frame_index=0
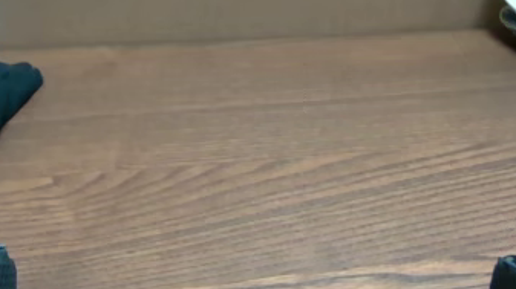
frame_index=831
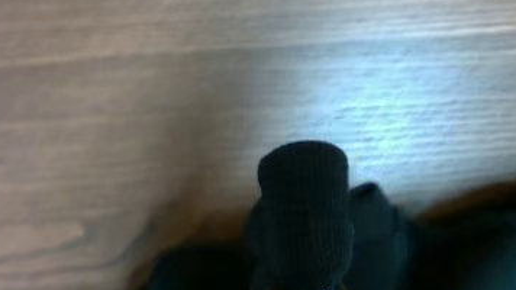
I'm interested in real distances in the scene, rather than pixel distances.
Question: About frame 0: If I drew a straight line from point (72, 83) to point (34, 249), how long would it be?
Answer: 239 mm

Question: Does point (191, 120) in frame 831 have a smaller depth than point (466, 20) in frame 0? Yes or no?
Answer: yes

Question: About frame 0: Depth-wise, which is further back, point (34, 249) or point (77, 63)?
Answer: point (77, 63)

